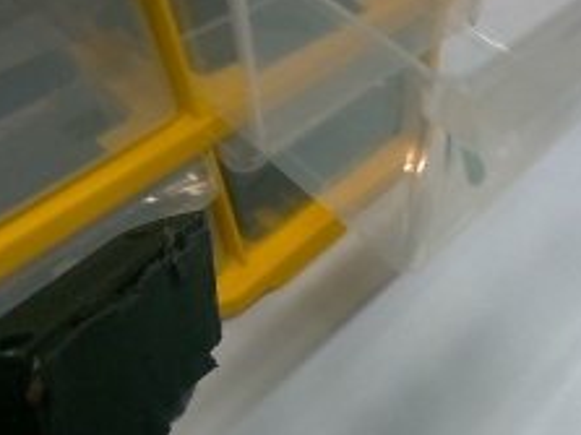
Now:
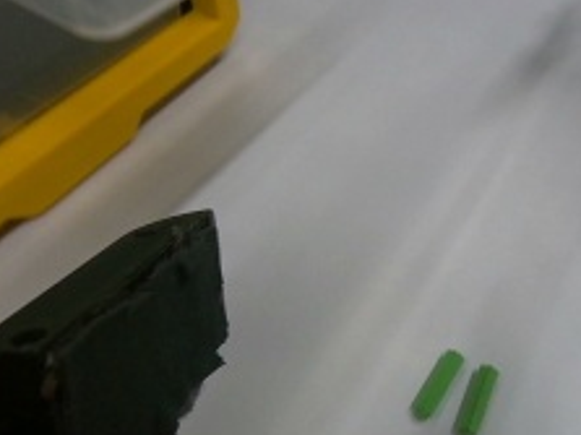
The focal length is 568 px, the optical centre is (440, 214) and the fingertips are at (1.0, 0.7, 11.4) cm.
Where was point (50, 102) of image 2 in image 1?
[300, 204]
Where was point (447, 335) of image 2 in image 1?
out of view
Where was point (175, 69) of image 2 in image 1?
[377, 186]
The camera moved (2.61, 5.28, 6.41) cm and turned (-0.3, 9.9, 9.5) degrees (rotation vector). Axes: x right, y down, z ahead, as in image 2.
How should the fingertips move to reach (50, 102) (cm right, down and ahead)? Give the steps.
Same point in image 1: (300, 204)
Lens distortion: small
With the camera's turn undone = (300, 204) rotated by (0.3, -9.9, -9.5) degrees = (191, 233)
Disparity in x = 191 − 50 = 141 px
Pixels from centre = 191 − 440 = -249 px
Depth = (focal length × move right − pixels from centre × move ahead) / disparity = (568 × 2.61 − (-249) × 6.41) / 141 = (1482.48 − (-1596.09)) / 141 = 3078.57 / 141 = 21.8 cm
Right of the camera = (x − centre x) × depth / focal length = (50 − 440) × 21.8 / 568 = -15.0 cm
Down from the camera = (y − centre y) × depth / focal length = (102 − 214) × 21.8 / 568 = -4.3 cm
Offset = (right, down, depth) − fingertips = (-15.0, -4.3, 21.8) − (1.0, 0.7, 11.4) = (-16.0, -5.0, 10.4) cm
Would closing now pinch that exact spot? no
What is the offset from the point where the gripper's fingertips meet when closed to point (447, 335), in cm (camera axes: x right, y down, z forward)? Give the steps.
Same point in image 1: out of view, so can't triangulate
Depth ≈ 20.6 cm
Right of the camera = (x − centre x) × depth / focal length = (447 − 440) × 20.6 / 568 = 0.3 cm
Down from the camera = (y − centre y) × depth / focal length = (335 − 214) × 20.6 / 568 = 4.4 cm
Offset = (right, down, depth) − fingertips = (0.3, 4.4, 20.6) − (1.0, 0.7, 11.4) = (-0.7, 3.7, 9.2) cm
Would closing now pinch that exact spot? no
